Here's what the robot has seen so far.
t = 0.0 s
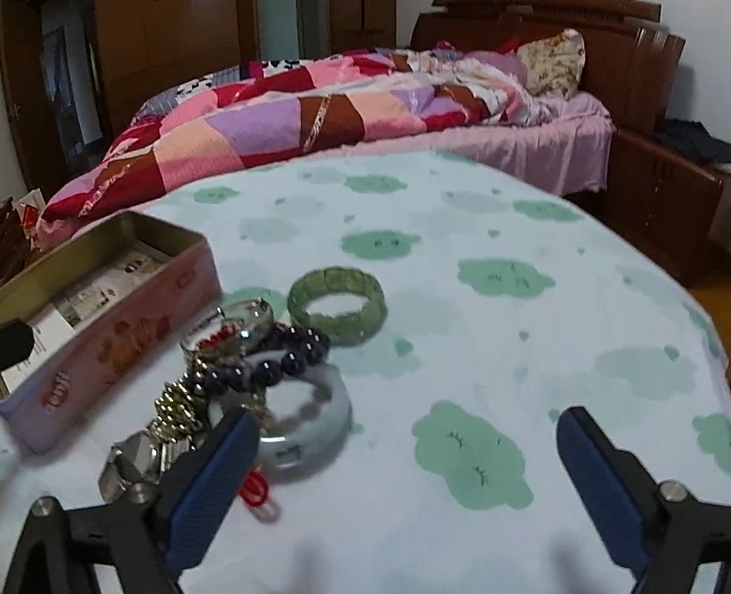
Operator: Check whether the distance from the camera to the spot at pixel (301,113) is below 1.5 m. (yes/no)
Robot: Yes.
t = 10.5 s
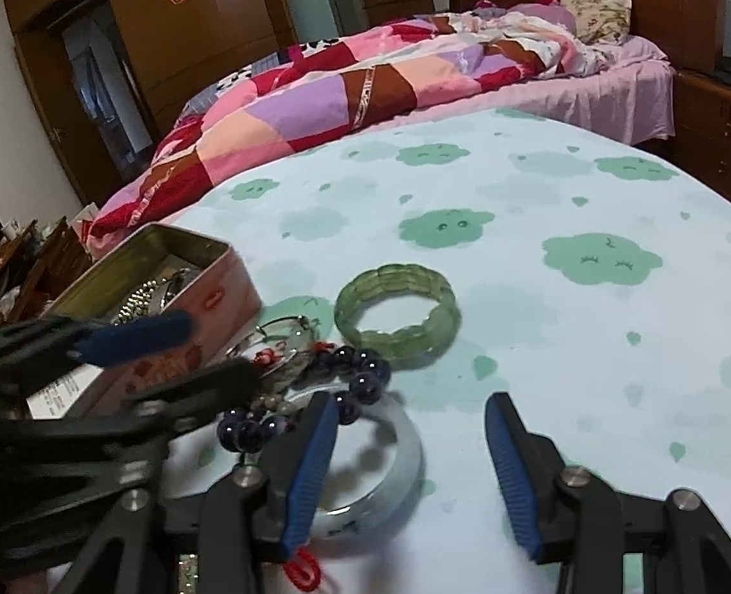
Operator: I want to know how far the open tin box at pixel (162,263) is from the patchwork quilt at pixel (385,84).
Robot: ~0.806 m.
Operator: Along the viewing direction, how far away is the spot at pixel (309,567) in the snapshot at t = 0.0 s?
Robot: ~0.130 m.
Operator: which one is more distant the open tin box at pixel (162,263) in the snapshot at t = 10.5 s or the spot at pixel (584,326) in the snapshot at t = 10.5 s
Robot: The open tin box at pixel (162,263) in the snapshot at t = 10.5 s.
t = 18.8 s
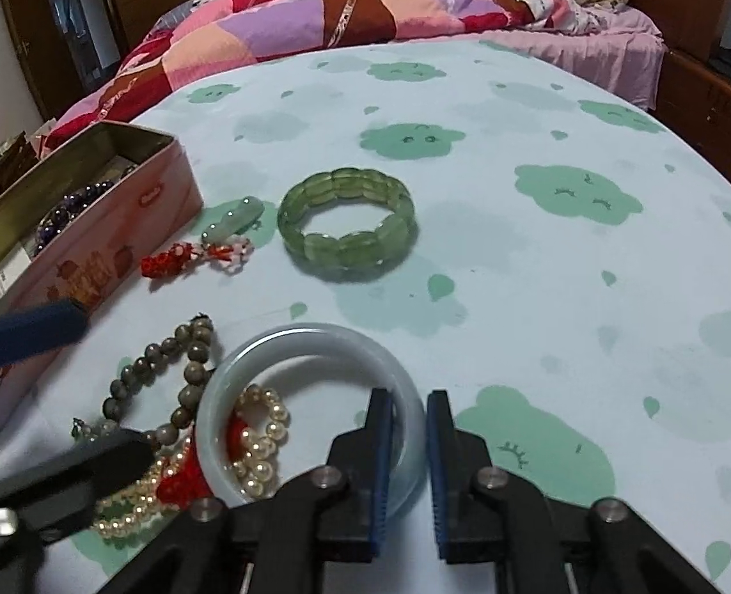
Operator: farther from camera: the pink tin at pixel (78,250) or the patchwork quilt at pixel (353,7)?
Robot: The patchwork quilt.
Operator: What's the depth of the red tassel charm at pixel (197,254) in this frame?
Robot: ~0.186 m.
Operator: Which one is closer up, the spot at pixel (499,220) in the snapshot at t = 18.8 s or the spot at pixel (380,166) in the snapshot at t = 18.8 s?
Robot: The spot at pixel (499,220) in the snapshot at t = 18.8 s.
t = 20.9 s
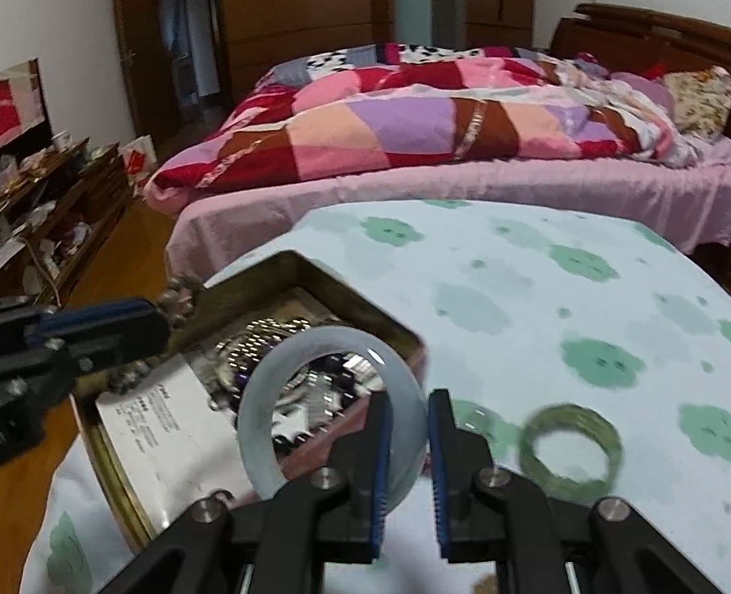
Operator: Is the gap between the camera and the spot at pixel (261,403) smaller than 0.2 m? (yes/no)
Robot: Yes.
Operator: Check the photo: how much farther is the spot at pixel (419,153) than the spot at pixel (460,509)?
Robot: ~0.796 m.
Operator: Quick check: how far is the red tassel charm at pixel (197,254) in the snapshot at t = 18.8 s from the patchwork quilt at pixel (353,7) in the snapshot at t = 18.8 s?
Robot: ~0.907 m.
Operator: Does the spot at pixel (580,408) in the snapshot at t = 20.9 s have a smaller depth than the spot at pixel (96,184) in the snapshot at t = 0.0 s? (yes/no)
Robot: Yes.
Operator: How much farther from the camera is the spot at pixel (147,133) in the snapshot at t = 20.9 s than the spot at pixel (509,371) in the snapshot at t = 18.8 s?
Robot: 2.706 m.
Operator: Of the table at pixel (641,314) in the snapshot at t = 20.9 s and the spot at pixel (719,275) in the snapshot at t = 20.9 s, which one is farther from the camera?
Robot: The spot at pixel (719,275) in the snapshot at t = 20.9 s.
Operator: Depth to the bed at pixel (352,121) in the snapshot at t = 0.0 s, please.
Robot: ~1.002 m.
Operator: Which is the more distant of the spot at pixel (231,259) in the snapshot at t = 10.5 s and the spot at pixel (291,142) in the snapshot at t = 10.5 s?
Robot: The spot at pixel (291,142) in the snapshot at t = 10.5 s.
